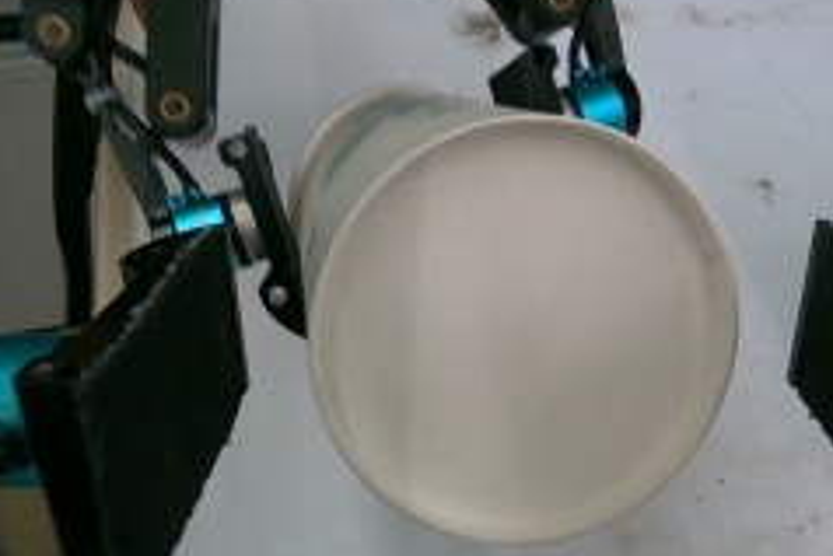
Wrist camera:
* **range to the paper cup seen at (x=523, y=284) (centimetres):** 9.6
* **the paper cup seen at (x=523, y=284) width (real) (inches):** 2.1
